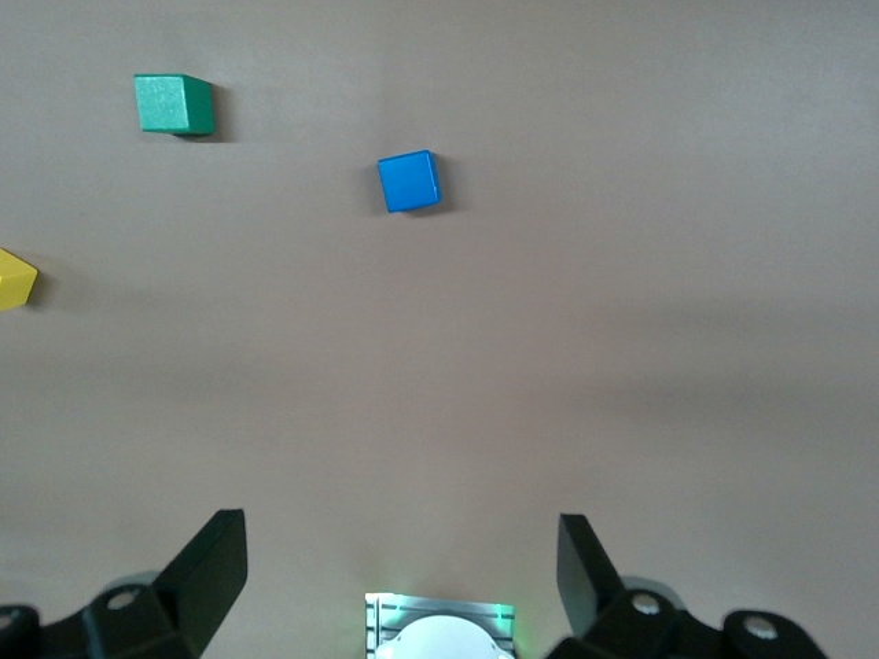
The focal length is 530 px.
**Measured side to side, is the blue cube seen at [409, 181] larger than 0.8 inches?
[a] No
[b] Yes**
b

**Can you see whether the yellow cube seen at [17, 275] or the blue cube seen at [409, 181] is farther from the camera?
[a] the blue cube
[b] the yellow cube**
b

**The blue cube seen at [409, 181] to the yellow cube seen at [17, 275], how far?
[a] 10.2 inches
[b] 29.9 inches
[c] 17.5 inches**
c

